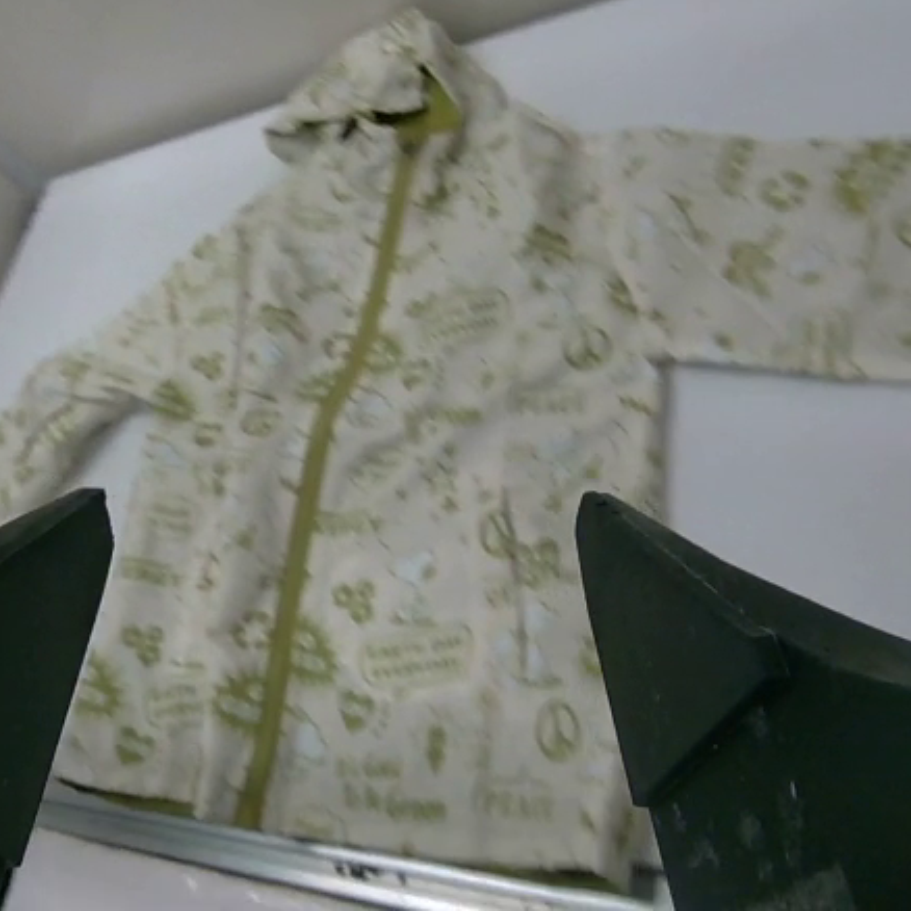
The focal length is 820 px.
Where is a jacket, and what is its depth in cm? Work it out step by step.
Location: (396, 392)
Endpoints: (385, 849), (548, 116)
Span in pixels = √((548 - 385)² + (849 - 116)²) = 751 px
Physical span ≈ 53.7 cm
Depth = focal length × physical span / span in pixels = 820 × 53.7 / 751 = 58.6 cm
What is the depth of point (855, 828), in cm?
6.5
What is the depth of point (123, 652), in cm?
61.0
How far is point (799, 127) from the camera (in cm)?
57.1
